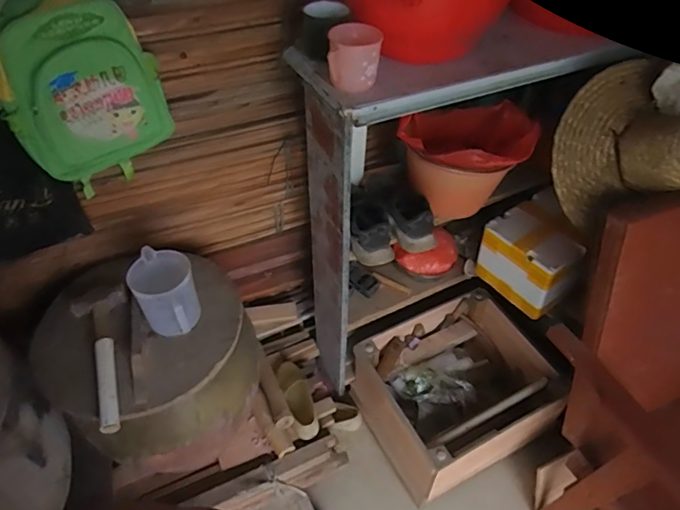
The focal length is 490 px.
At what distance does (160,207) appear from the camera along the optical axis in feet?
3.800

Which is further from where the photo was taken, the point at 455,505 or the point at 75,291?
the point at 455,505

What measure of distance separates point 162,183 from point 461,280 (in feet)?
2.746

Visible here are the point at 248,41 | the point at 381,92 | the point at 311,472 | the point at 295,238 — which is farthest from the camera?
the point at 295,238

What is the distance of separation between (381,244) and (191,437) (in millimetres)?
574

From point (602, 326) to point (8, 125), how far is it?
44.94 inches

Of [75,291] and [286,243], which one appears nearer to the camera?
[75,291]

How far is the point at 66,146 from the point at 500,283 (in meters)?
1.030

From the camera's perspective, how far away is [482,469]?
1.345 meters

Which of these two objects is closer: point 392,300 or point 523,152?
point 523,152

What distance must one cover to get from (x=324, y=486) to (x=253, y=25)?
1223 mm

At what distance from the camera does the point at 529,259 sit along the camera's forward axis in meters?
1.166

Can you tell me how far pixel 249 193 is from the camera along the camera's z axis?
123.7cm

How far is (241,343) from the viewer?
107.7 centimetres

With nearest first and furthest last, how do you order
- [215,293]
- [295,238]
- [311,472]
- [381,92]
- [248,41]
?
[381,92] → [248,41] → [215,293] → [311,472] → [295,238]

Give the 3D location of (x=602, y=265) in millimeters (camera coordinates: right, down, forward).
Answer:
(489, 19, 916)

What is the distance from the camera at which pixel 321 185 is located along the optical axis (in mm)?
1083

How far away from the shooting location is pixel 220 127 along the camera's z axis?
1112 mm

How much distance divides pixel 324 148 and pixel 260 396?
0.720 meters

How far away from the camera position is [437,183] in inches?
42.01

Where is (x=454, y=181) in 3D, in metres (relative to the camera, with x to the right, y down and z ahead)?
(0.247, -0.159, 1.060)

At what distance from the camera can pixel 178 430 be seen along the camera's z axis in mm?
1030

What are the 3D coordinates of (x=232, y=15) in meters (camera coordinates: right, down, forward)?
(-0.218, -0.483, 0.992)
